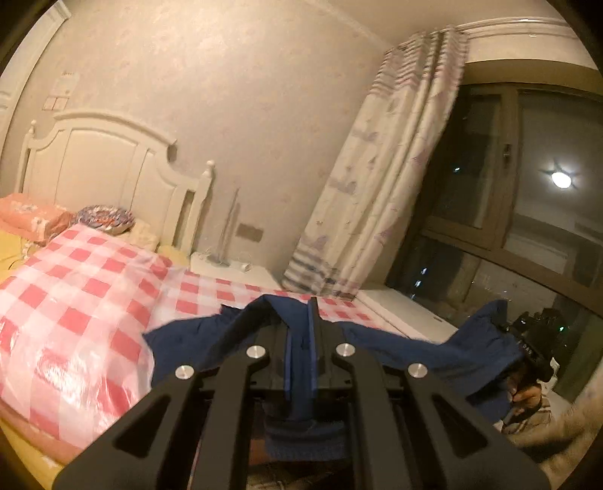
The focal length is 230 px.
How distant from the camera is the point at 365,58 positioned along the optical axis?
140.6 cm

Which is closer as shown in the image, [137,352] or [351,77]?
[137,352]

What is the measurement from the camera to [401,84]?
3.756 ft

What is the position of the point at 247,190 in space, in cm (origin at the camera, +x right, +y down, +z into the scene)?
(-34.1, -36.7, 143.1)

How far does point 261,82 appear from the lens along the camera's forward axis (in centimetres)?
122.9

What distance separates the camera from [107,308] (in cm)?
31.3

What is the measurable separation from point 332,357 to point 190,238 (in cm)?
141.1

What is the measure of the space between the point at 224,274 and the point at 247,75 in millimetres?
1268

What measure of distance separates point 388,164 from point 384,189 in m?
0.185

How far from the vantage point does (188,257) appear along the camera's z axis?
128.6cm

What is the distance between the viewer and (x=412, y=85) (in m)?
1.044

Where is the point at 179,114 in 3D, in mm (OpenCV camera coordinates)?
(-735, -807, 1102)

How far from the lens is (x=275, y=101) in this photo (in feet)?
4.306

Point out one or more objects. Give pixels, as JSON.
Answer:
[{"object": "bed", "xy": [71, 301]}, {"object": "pillows", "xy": [34, 220]}, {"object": "navy jacket", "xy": [426, 352]}]

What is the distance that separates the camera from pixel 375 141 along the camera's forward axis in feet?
4.202

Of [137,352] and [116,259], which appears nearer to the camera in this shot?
[137,352]

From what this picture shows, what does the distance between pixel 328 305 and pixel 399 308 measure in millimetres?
365

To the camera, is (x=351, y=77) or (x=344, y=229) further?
(x=351, y=77)
